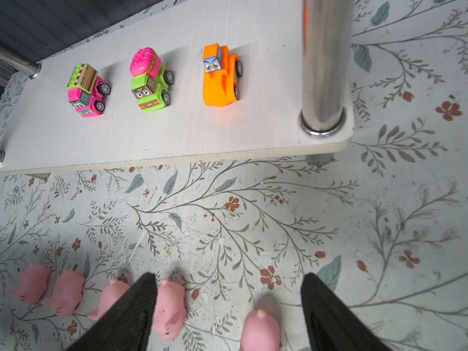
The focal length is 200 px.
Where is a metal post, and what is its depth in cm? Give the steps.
Location: (323, 60)
Opposite edges: (302, 69), (347, 69)
Apparent span = 347 - 302 = 45 px
True span ~ 2.0 cm
Depth = focal length * true span / apparent span = 200 * 2.0 / 45 = 8.9 cm
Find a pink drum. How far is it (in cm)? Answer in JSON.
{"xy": [144, 62], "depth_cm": 18.1}
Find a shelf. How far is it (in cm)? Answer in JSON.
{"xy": [171, 130], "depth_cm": 19.0}
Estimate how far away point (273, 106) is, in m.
0.16
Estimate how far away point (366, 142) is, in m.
0.18
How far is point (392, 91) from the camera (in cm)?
18.9
